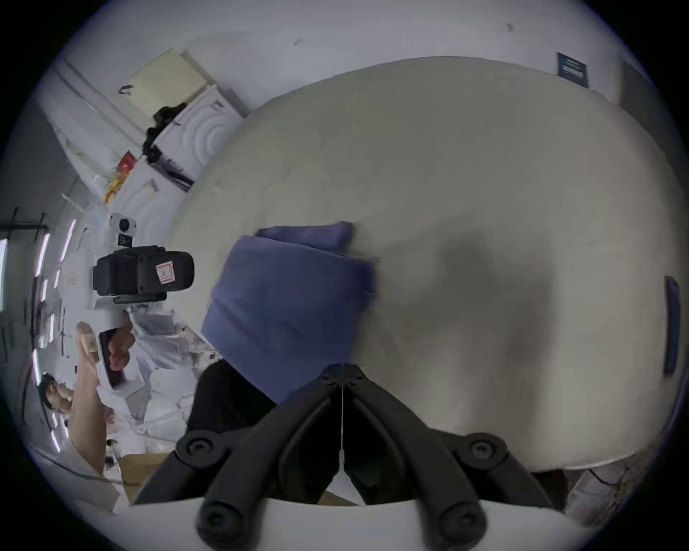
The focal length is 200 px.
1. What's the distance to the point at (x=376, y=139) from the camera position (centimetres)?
29.4 centimetres
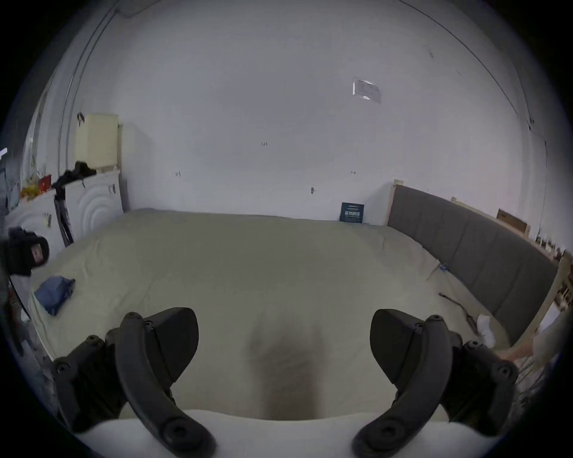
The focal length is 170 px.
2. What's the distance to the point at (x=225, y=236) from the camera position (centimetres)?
75.4 centimetres
